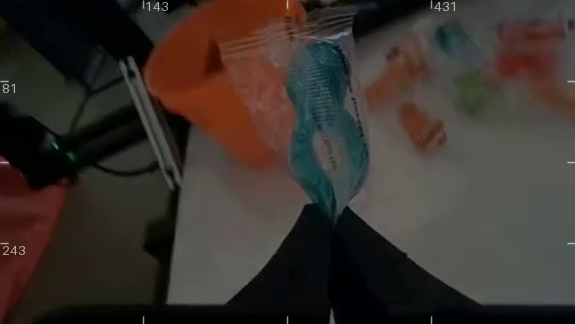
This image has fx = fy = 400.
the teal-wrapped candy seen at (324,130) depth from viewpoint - 10.6 cm
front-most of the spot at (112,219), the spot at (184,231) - the spot at (184,231)
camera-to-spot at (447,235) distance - 27.3 cm
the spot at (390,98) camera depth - 36.9 cm
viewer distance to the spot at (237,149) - 36.8 cm
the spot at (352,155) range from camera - 10.6 cm
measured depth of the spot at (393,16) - 43.3 cm
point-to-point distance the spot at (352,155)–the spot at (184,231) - 30.8 cm
